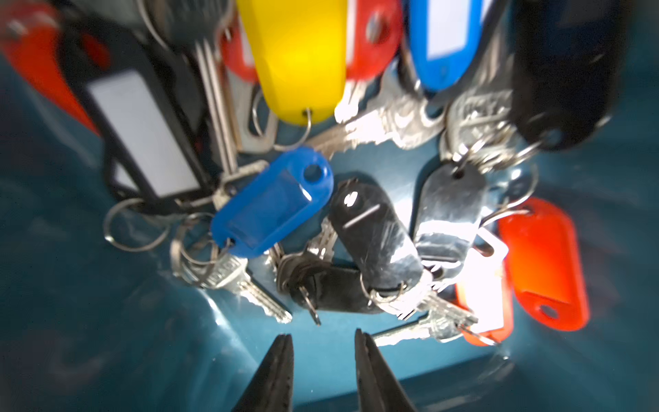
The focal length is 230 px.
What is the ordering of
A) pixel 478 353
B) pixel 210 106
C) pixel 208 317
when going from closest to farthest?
pixel 210 106
pixel 208 317
pixel 478 353

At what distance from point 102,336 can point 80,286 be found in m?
0.01

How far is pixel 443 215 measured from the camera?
8.4 cm

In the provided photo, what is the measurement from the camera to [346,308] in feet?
0.34

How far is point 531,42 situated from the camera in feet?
0.20

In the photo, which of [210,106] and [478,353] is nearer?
[210,106]

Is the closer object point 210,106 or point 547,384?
point 210,106

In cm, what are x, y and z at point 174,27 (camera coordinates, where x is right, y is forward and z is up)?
(-3.8, 5.8, 4.4)

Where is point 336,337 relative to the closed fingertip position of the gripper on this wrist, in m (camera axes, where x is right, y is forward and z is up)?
(0.005, 0.021, -0.007)

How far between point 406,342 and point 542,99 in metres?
0.11

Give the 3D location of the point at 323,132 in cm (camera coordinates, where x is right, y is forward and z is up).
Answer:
(-0.1, 7.2, 2.4)

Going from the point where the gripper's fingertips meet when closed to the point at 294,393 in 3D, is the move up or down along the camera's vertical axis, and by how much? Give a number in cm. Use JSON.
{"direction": "down", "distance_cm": 4.5}

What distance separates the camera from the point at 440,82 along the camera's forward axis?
61 mm

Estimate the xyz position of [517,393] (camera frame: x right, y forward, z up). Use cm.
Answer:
(10.0, 12.0, -8.7)

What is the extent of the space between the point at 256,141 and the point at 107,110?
0.124ft

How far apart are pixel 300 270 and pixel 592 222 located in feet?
0.31

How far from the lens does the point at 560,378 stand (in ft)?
0.33

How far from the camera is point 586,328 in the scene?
0.08m

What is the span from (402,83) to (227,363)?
0.13 metres

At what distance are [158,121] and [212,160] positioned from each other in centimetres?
1.6

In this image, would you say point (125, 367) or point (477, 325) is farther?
point (477, 325)

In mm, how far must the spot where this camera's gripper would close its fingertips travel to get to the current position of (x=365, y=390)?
25

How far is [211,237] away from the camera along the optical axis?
8.6cm

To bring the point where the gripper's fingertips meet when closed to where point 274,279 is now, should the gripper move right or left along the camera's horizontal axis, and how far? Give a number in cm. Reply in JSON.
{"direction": "left", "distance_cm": 2.2}

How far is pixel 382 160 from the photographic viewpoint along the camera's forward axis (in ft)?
0.26

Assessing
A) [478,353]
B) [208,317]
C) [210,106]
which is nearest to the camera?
[210,106]

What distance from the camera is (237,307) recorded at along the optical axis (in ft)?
0.34
